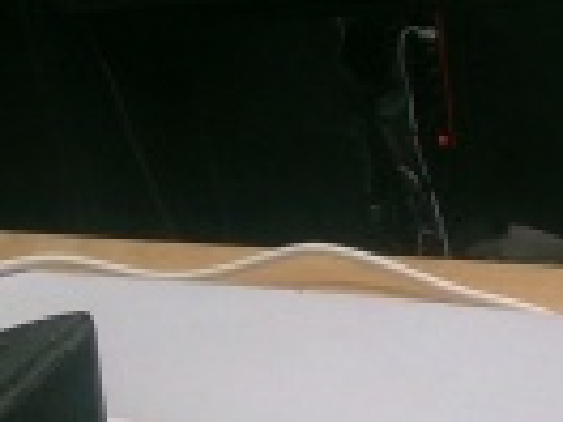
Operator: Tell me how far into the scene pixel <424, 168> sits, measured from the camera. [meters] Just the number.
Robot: 2.133
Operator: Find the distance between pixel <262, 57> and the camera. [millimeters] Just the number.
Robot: 1659
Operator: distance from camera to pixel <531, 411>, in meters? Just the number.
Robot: 0.334
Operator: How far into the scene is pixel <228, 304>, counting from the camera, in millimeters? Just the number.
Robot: 489
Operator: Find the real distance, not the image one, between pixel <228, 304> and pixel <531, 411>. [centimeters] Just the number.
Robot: 19.8
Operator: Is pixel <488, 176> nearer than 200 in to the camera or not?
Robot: Yes
